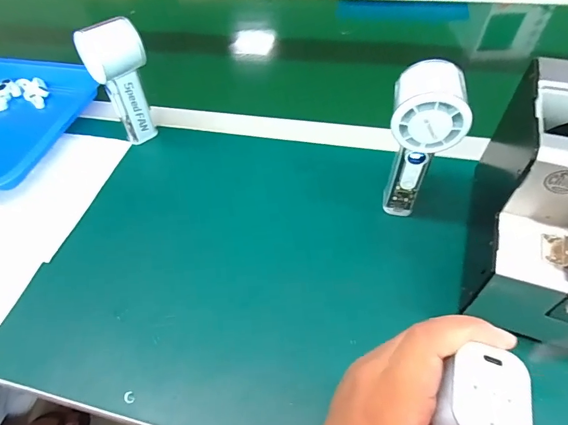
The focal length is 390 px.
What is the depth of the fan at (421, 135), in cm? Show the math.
Edge pixels: (423, 60), (408, 215)
Physical size ≈ 14.8 cm
Size in the image = √((423 − 408)² + (215 − 60)²) = 156 px
Depth = focal length × physical size ÷ size in the image = 390 × 14.8 ÷ 156 = 37.0 cm
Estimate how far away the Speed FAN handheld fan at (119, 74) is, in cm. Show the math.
Edge pixels: (98, 22), (155, 136)
Physical size ≈ 15.6 cm
Size in the image = √((155 − 98)² + (136 − 22)²) = 127 px
Depth = focal length × physical size ÷ size in the image = 390 × 15.6 ÷ 127 = 47.9 cm
